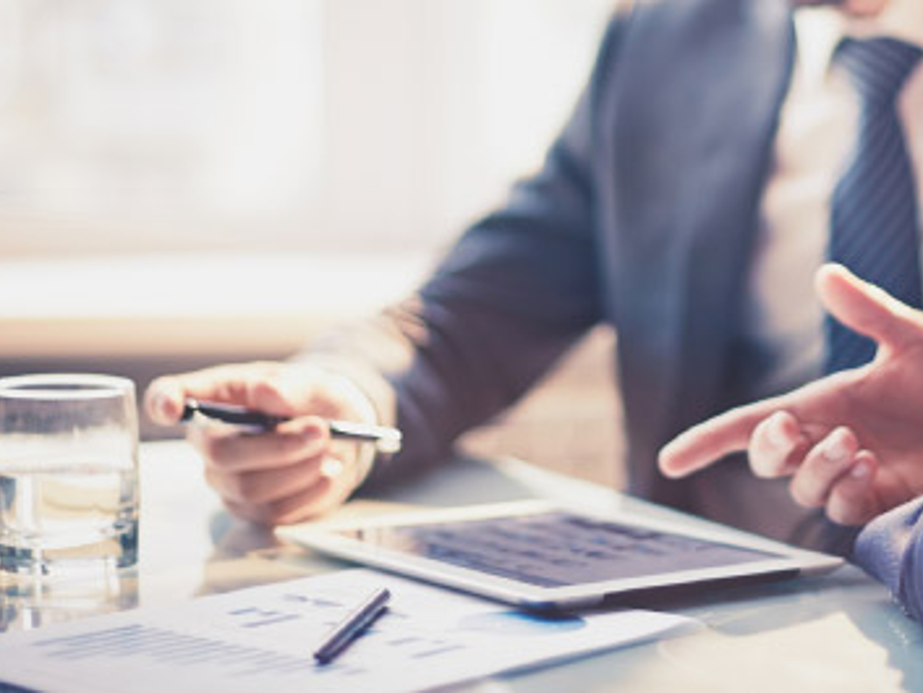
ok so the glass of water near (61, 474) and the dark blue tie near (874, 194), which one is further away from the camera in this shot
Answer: dark blue tie
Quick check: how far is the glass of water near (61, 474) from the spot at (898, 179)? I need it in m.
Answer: 0.68
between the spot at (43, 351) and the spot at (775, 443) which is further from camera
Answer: spot at (43, 351)
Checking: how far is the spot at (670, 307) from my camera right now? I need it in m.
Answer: 1.94
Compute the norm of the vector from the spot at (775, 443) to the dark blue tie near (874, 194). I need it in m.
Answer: 0.46
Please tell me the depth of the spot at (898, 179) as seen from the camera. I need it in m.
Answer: 1.77
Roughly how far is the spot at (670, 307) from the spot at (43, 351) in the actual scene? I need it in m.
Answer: 0.66
